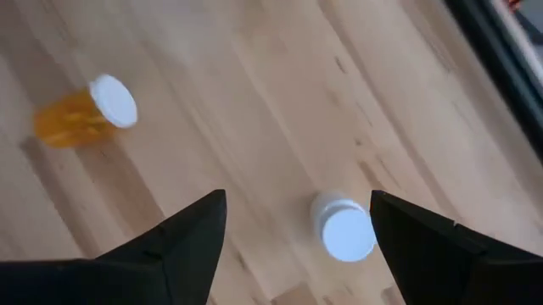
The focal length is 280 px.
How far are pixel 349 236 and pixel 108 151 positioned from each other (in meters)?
0.228

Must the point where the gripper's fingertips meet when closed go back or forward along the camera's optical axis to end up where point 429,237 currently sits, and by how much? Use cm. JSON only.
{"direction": "back", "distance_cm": 3.8}

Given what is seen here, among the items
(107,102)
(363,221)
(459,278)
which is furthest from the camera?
(107,102)

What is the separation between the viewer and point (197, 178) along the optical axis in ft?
0.837

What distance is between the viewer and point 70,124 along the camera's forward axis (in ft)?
0.733

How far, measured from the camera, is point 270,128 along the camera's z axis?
25.2 cm

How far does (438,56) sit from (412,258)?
230 mm

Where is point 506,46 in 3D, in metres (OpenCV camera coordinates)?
(0.194, -0.090, 0.227)

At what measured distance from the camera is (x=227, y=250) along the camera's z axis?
255mm

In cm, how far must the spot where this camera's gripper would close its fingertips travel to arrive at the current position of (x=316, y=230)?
12.6

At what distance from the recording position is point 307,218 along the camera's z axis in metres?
0.252

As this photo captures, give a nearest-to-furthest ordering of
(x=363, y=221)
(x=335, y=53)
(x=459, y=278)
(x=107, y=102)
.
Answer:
(x=459, y=278), (x=363, y=221), (x=107, y=102), (x=335, y=53)

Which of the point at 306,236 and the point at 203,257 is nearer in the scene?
the point at 203,257

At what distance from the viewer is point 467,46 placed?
244 mm

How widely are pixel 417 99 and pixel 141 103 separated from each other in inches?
9.99

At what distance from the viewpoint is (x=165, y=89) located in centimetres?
25.5

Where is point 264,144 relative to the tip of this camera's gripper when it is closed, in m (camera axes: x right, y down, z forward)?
(-0.020, -0.027, 0.143)

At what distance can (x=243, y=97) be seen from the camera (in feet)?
0.829

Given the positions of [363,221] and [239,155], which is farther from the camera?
[239,155]

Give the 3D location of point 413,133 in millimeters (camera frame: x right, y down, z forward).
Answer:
(125, -18, 247)

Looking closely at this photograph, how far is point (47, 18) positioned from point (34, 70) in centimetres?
5.1

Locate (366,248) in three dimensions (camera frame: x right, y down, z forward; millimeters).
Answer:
(60, 63, 180)

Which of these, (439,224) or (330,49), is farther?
(330,49)

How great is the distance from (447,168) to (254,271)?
19.9 centimetres

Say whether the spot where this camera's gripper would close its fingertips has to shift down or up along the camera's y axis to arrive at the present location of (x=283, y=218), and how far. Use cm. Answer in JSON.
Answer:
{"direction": "down", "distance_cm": 4.1}

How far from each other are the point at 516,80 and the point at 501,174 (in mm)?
82

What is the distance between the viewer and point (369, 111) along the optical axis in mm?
248
